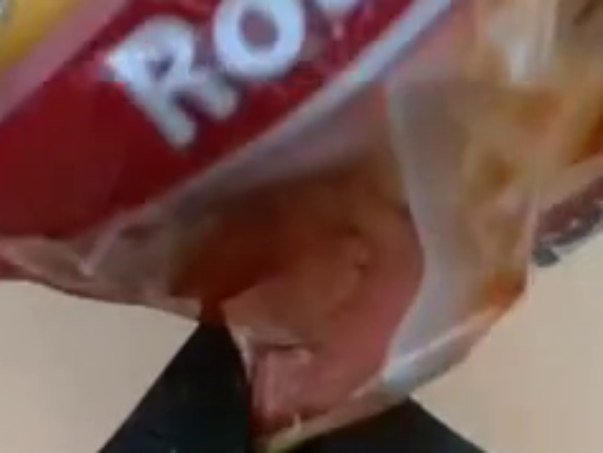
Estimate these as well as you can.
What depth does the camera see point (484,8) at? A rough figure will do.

7 centimetres

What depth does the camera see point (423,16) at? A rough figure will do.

7 centimetres

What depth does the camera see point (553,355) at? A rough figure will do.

19 centimetres

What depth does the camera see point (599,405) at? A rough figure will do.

19 centimetres

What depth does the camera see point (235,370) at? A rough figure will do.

8 centimetres

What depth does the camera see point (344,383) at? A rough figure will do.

8 centimetres

